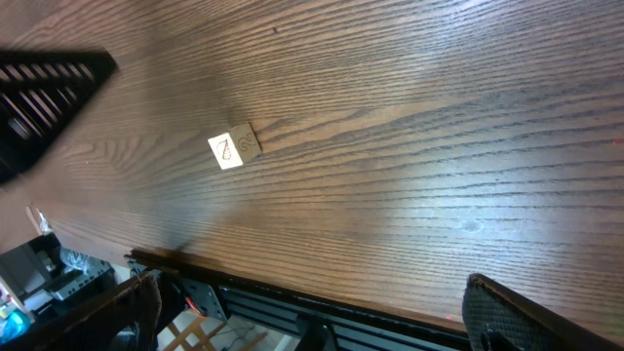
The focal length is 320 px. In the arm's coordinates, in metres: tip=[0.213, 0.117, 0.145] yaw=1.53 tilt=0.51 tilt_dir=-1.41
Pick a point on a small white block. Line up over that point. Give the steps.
Small white block: pixel (235, 146)
Spot straight below the gripper: (421, 125)
Gap right in the picture: about -0.143 m
Gap up in the picture: about -0.039 m
Picture right, in the arm's axes = (cos(yaw), sin(yaw)) = (cos(1.53), sin(1.53)) = (0.041, 0.999)
Picture up, in the arm's axes = (-sin(yaw), cos(yaw)) = (-0.999, 0.041)
Move = gap right * picture right + gap up * picture up = -0.143 * (0.041, 0.999) + (-0.039) * (-0.999, 0.041) = (0.033, -0.144) m
Goal = tip + move = (0.213, 0.117) + (0.033, -0.144) = (0.246, -0.027) m
Length of the move = sqrt(0.033^2 + (-0.144)^2) = 0.148 m
Lined up already (within 0.02 m)? 0.148 >= 0.02, so no
